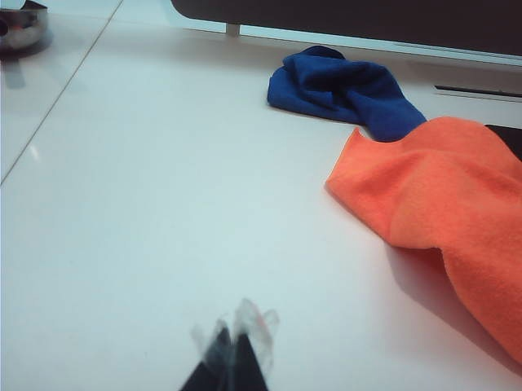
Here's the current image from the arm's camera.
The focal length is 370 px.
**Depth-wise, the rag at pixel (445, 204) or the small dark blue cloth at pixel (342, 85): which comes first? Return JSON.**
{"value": "rag"}

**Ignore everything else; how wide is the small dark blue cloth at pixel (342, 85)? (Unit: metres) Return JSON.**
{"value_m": 0.079}

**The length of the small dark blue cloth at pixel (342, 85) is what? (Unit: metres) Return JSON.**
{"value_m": 0.203}

